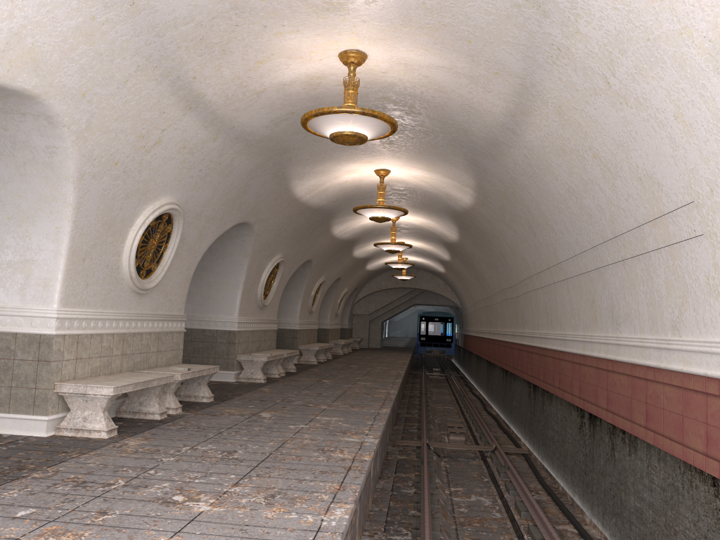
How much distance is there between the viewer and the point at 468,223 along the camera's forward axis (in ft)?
43.8

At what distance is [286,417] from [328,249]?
982 cm

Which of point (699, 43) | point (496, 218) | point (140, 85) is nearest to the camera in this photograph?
point (699, 43)

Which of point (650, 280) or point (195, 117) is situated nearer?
point (650, 280)

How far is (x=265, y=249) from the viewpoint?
12.5 meters

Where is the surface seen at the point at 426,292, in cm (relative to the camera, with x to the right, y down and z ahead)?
(348, 116, 3264)

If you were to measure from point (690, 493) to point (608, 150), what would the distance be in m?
2.85

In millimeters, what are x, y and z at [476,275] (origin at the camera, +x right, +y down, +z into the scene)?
(3451, 177, 18492)

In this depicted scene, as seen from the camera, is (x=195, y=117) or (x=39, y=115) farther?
(x=195, y=117)

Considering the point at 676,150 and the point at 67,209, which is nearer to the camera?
the point at 676,150

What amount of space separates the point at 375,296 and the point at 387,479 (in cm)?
2229

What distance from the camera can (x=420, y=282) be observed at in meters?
30.3

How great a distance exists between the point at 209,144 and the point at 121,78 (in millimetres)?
2129

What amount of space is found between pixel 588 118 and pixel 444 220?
941 centimetres

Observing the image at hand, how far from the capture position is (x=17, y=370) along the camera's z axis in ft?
19.9

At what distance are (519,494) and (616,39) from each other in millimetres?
6105

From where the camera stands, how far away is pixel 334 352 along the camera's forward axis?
78.3ft

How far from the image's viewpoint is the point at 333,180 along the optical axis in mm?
11527

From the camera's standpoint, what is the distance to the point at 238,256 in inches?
465

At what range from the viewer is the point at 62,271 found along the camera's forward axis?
6.12m

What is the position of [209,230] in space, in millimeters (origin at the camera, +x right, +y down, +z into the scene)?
(-2256, -597, 9370)

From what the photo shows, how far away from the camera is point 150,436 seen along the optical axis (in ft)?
20.4

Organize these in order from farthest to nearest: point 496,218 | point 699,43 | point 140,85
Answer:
point 496,218, point 140,85, point 699,43
